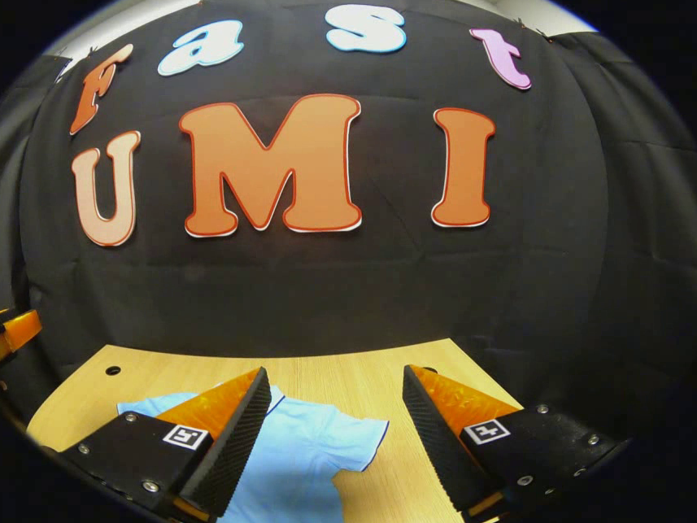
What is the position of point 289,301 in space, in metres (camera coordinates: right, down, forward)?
(-0.129, 0.101, 0.562)

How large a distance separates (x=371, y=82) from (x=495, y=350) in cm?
84.9

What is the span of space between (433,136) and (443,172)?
8.9 centimetres

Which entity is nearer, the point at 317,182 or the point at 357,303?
the point at 317,182

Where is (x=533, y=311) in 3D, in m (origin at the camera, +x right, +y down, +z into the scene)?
(0.533, 0.163, 0.596)

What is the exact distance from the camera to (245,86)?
372mm

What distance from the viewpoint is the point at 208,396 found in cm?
9.7

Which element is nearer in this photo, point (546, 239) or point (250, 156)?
point (250, 156)

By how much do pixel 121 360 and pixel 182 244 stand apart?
1.607 feet

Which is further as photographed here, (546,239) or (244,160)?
(546,239)

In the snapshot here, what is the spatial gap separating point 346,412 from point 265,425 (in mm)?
160

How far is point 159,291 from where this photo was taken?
50.7 centimetres

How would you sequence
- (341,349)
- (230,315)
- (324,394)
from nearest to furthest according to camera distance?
(324,394), (230,315), (341,349)

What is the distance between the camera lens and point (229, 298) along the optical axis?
0.539 metres

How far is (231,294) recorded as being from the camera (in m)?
0.536

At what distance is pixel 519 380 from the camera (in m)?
0.629

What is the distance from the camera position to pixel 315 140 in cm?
43.5

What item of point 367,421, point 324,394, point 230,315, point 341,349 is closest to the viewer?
point 367,421

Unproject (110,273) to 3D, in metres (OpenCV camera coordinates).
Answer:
(-0.606, 0.039, 0.459)

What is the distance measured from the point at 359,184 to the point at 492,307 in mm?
535

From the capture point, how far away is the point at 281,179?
0.453 meters

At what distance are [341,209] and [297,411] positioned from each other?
1.499 ft

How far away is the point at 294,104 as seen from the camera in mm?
403
